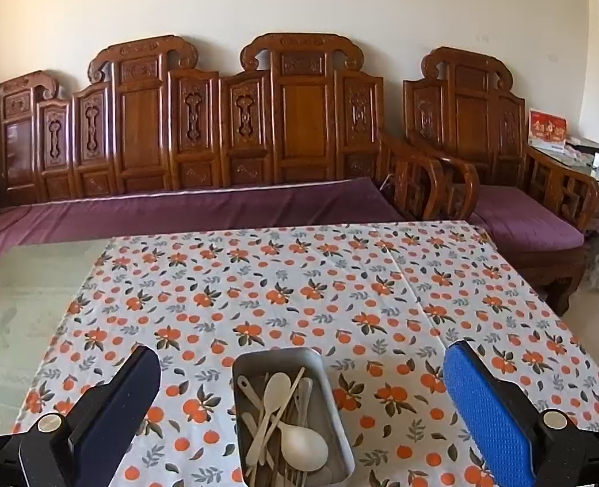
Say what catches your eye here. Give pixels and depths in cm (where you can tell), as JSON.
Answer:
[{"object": "rectangular metal tin", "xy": [338, 444]}, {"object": "white spoon", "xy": [300, 444], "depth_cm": 37.1}, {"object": "orange-patterned tablecloth", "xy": [361, 294], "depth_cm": 67.2}]

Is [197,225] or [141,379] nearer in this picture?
[141,379]

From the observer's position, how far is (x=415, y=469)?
0.359 meters

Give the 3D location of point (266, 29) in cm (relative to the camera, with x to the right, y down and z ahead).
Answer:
(-14.2, -91.7, 131.6)

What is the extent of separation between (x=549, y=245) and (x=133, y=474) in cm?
137.6

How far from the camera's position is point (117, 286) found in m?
0.677

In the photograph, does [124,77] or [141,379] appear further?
[124,77]

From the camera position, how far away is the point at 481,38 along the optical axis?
4.507ft

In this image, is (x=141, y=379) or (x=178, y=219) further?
(x=178, y=219)

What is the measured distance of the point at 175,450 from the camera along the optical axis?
38.0 cm

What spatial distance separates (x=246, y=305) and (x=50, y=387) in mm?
388

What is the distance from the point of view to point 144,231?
1.121m

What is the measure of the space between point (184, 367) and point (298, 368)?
17.7 cm

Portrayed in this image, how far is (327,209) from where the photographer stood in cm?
126.0

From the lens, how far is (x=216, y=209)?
127.0 centimetres

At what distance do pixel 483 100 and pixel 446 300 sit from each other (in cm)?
129.5

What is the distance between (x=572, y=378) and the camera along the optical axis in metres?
0.447

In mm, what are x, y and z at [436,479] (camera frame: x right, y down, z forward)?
(169, 291, 342)
